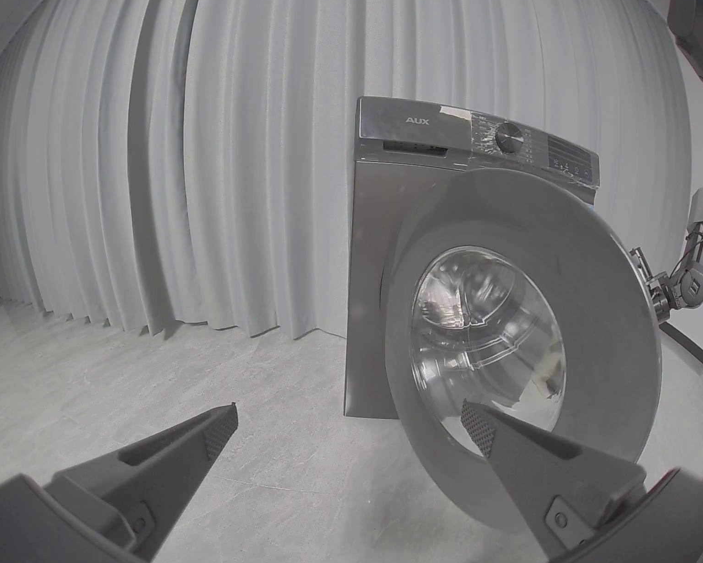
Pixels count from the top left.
- Tell me if the spot at pixel (151, 374) is beyond 170 cm from the camera. Return a boolean.
- false
- Pick the farther one: the spot at pixel (433, 84) or the spot at pixel (426, 164).
- the spot at pixel (433, 84)
- Say how far the spot at pixel (426, 164) is from the spot at pixel (143, 136).
- about 109.9 cm
- Let me check the distance from the spot at pixel (151, 374) to the spot at pixel (300, 332).
- about 67.2 cm
- Find the distance between the spot at pixel (184, 360) and the camera.
- about 86.2 cm
- Depth ordering question: the spot at pixel (271, 230) in front of the spot at pixel (300, 332) relative to the camera? Return a boolean.
- true
- What's the depth of the spot at pixel (143, 136) in this frame?
- about 68.6 cm
